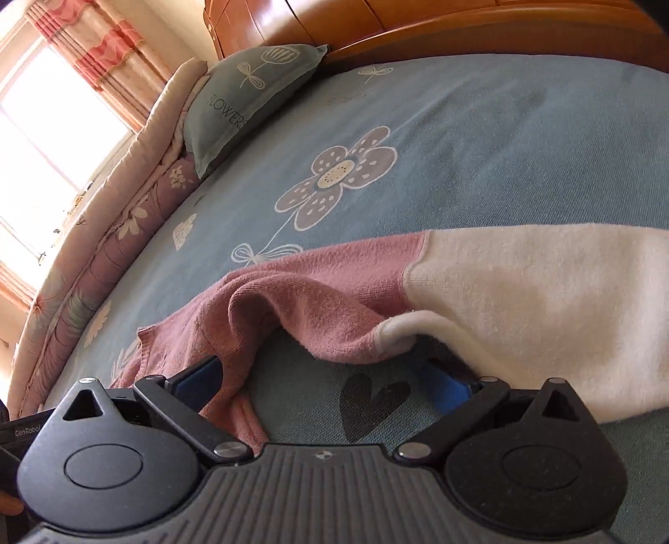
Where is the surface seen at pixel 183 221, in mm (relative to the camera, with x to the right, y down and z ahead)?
(-297, -141, 599)

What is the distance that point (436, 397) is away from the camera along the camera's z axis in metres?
0.115

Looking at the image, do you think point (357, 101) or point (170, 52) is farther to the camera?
point (170, 52)

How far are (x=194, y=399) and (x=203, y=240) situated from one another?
0.384 meters

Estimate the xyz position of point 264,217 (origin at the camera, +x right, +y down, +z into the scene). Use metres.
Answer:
(-0.073, -0.085, 0.363)

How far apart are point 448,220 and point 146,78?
7.752 ft

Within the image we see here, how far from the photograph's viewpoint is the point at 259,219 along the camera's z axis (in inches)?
14.46

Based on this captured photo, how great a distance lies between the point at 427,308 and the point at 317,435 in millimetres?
90

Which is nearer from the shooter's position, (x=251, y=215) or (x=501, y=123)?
(x=501, y=123)

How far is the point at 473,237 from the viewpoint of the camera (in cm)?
15.9

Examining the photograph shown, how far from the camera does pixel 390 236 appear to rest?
19.8cm

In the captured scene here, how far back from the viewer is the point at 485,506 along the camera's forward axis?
0.121 ft

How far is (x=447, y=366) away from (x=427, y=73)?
433 mm

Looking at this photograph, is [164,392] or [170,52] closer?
[164,392]

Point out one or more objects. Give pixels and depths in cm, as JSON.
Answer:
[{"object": "pillow", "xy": [251, 96], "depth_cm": 60.1}, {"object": "sleeve", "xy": [502, 293], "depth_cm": 13.1}, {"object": "bed", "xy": [502, 147], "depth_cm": 19.2}]

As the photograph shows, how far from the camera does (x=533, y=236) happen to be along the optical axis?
13.4 centimetres

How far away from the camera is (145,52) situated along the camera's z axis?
1424 mm

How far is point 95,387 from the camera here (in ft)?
0.241
